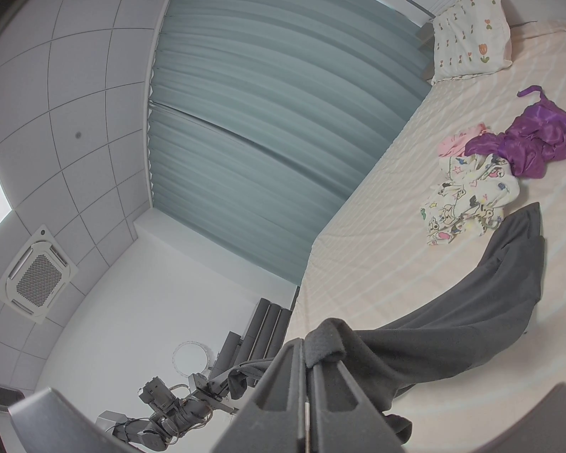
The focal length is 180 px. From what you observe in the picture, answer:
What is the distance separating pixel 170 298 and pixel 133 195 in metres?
1.61

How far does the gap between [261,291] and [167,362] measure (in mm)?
1666

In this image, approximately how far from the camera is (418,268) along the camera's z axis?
0.41 m

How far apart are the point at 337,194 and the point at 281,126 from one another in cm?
83.2

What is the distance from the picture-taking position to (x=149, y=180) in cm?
251.1

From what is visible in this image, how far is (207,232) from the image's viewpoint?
9.246 feet

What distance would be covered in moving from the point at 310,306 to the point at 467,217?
0.90 meters

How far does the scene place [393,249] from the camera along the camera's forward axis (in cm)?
55.7

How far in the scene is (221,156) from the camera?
1.95 meters

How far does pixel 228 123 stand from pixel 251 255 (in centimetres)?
185.7

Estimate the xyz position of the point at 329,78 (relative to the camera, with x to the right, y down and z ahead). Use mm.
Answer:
(337, -1172, 1209)

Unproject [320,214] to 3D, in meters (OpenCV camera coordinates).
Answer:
(0.408, -0.135, 1.998)

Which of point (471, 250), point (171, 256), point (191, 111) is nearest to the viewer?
point (471, 250)

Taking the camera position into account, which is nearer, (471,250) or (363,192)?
(471,250)

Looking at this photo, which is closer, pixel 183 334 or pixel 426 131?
pixel 426 131

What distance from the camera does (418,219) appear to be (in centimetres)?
49.9

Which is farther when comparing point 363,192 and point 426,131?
point 363,192

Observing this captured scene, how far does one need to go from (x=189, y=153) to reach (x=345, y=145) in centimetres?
174.1

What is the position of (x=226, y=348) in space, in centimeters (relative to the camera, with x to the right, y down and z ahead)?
(-73.7, 148.1, 195.4)

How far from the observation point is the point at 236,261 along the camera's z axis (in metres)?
2.81

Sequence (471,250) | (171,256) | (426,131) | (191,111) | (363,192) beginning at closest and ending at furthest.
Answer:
(471,250), (426,131), (363,192), (191,111), (171,256)

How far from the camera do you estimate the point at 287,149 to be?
5.533 ft

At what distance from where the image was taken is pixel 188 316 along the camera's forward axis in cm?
230.6
